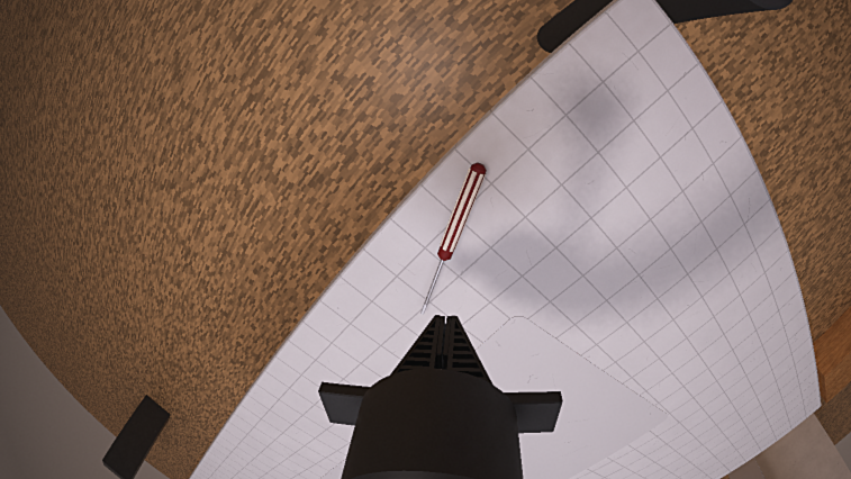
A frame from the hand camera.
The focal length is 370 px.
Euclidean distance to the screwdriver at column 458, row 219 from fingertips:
9.6 centimeters
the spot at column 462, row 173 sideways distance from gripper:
0.6 centimeters to the right
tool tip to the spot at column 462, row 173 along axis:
10.5 centimeters
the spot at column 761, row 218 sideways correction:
26.8 centimeters to the right
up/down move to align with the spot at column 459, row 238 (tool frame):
0.3 centimeters up
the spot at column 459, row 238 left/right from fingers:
0.3 centimeters to the right
